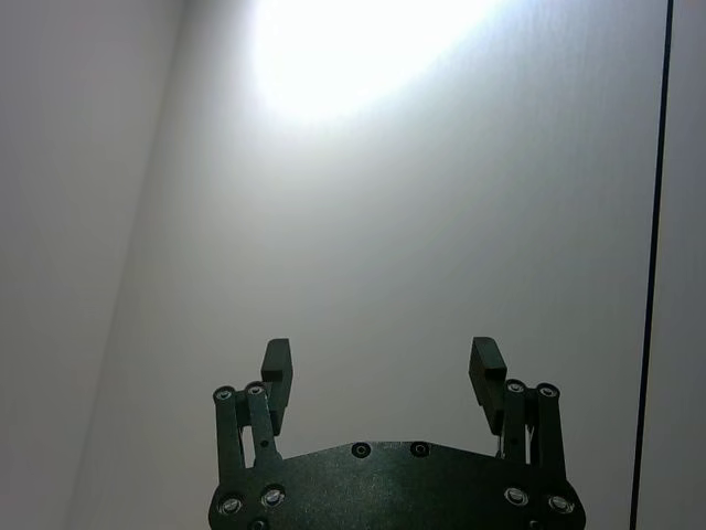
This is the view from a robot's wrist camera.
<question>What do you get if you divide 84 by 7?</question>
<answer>Dividing 84 by 7 gives 12.</answer>
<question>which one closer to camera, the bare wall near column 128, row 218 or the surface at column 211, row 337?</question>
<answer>the surface at column 211, row 337</answer>
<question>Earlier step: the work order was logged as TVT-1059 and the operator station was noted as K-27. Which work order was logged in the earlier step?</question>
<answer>The work order logged was TVT-1059.</answer>
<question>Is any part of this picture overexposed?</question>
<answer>Yes, the bright patch at the top.</answer>
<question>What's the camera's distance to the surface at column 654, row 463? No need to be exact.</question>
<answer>0.35 m</answer>
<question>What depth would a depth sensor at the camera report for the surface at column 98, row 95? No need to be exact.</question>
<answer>0.81 m</answer>
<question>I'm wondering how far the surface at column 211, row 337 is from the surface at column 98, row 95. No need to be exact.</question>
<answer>0.51 m</answer>
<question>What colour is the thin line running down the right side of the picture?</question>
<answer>Black</answer>
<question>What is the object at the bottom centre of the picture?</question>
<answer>It is a two-fingered gripper with its jaws open.</answer>
